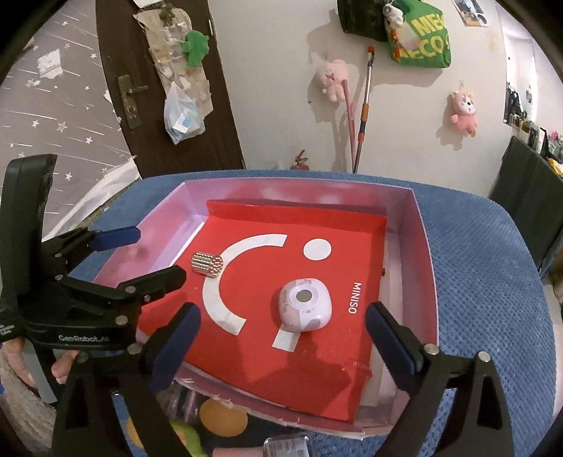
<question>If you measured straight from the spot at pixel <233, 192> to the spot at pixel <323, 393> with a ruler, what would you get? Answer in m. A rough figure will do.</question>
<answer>0.26 metres.</answer>
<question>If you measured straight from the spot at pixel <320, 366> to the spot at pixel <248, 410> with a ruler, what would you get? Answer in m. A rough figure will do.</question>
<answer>0.07 metres.</answer>
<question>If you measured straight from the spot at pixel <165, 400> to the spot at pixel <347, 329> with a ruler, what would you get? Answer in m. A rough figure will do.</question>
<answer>0.18 metres.</answer>
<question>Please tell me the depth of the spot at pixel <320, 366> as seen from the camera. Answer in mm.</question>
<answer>156 millimetres.</answer>
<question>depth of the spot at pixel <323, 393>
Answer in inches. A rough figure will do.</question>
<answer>5 inches.</answer>
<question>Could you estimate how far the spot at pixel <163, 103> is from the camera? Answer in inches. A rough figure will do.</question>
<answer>29 inches.</answer>
